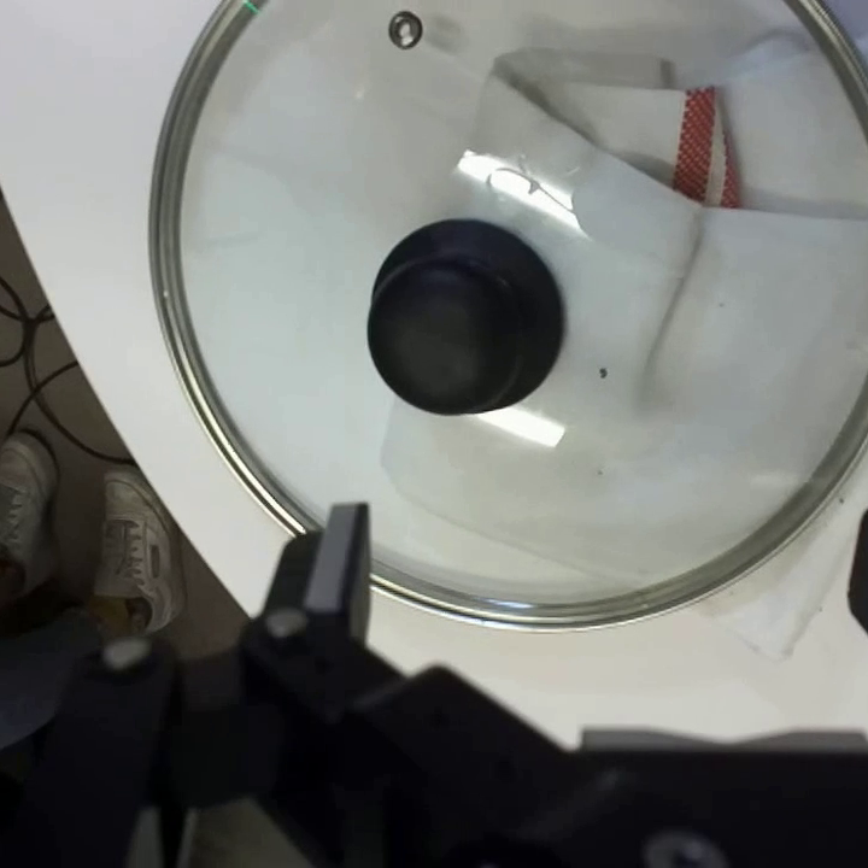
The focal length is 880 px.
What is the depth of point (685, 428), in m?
0.278
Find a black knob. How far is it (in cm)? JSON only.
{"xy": [465, 323], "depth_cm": 24.4}
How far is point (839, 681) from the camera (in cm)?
32.9
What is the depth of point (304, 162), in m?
0.303
